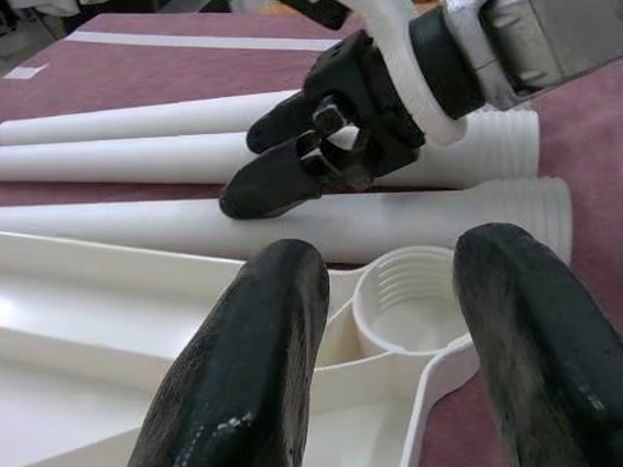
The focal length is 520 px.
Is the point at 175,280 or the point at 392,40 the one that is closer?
the point at 392,40

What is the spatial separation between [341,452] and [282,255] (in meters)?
0.14

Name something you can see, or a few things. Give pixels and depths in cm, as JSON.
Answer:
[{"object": "empty round socket", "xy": [409, 294], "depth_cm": 23.4}]

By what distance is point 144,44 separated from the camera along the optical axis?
57.8 cm

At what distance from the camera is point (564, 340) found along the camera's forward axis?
0.06m

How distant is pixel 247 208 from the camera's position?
262mm

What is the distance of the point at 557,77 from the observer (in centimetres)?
18.7

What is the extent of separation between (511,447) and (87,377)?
228 millimetres

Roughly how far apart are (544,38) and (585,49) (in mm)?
15

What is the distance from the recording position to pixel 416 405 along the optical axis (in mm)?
181

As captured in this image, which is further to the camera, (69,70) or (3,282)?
(69,70)

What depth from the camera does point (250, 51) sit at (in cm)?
50.3

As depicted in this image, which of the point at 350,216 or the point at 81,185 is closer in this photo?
the point at 350,216

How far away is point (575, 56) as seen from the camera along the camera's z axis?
180mm

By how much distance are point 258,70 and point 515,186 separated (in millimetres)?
297

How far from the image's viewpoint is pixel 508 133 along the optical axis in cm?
26.0

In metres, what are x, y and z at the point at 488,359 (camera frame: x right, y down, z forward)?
(0.030, 0.021, 0.085)

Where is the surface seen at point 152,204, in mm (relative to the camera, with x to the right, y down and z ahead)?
(-88, -16, 297)
